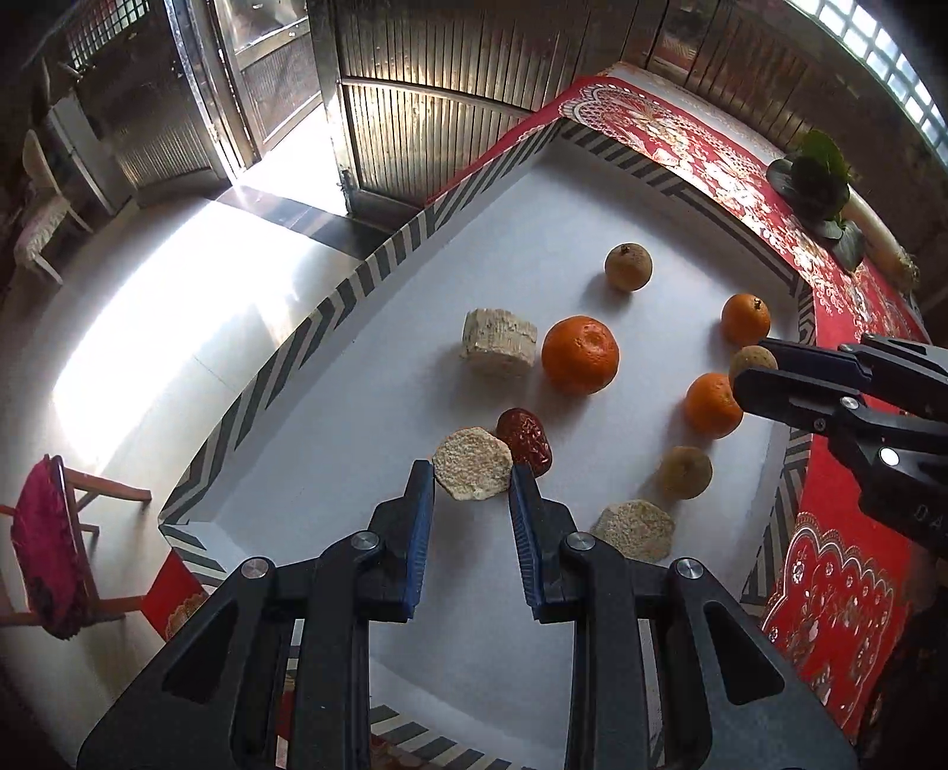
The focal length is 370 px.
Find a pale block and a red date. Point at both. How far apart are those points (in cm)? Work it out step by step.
Pale block: at (497, 342), depth: about 13.7 cm
Red date: at (525, 442), depth: about 13.8 cm
Offset across the image: about 3.9 cm
Depth offset = 13.8 - 13.7 = 0.1 cm
Total distance = sqrt(offset across the image^2 + depth offset^2) = sqrt(3.9^2 + 0.1^2) = 3.9 cm
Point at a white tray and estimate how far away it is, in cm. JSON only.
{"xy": [332, 414], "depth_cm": 15.0}
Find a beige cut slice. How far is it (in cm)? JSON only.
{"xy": [472, 472], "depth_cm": 11.9}
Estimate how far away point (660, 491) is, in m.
0.148
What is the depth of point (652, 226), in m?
0.210
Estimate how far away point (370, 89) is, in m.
0.704
